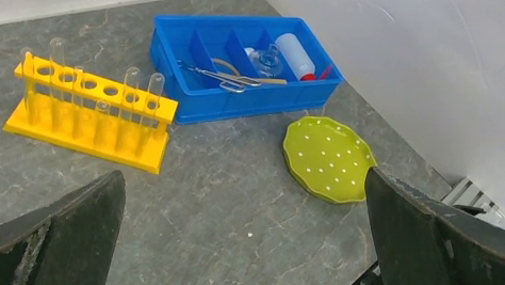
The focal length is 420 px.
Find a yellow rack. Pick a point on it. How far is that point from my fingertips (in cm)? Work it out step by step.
Where the fingertips would meet: at (244, 174), depth ≈ 14.9 cm
Yellow rack: at (83, 127), depth ≈ 64.4 cm
Ahead = object depth - fingertip depth = 64.4 - 14.9 = 49.5 cm
Right of the fingertips ≈ -25.4 cm
Down from the fingertips ≈ -1.0 cm
Total distance = √(ahead² + right² + down²) = √(49.5² + (-25.4)² + (-1.0)²) = 55.6 cm
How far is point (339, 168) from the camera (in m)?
0.787
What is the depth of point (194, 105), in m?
0.709
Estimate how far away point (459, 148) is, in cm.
89.7
